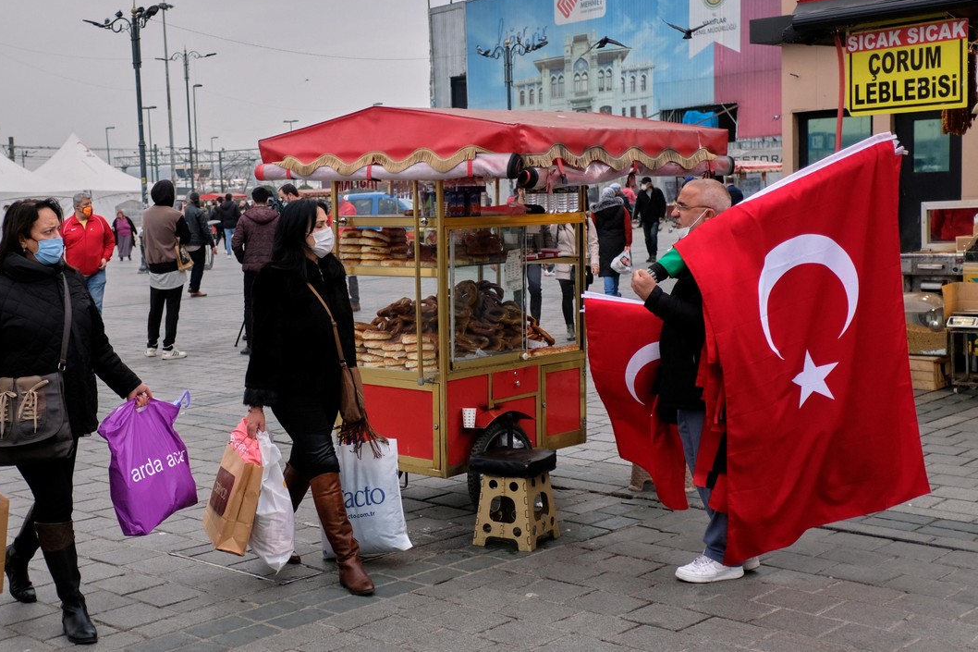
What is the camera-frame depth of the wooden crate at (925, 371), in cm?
924.2
